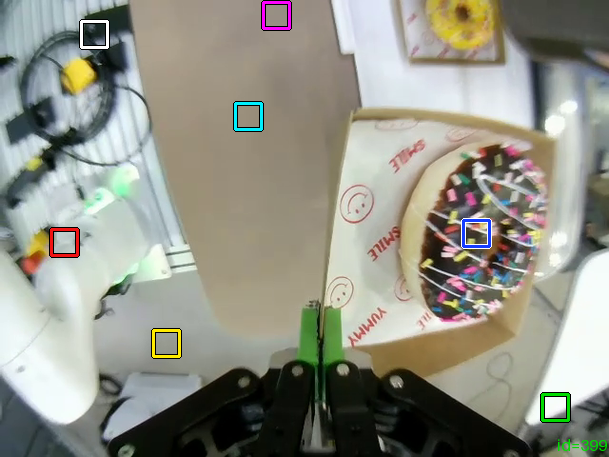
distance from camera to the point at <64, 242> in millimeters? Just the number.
445
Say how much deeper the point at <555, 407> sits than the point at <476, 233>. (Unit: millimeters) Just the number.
633
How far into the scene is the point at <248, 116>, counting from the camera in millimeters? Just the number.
421
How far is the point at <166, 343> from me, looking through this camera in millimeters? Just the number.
1715
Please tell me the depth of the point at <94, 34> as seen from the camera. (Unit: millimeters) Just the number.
456
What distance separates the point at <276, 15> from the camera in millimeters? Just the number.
366
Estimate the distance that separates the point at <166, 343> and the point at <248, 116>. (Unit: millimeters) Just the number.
1633
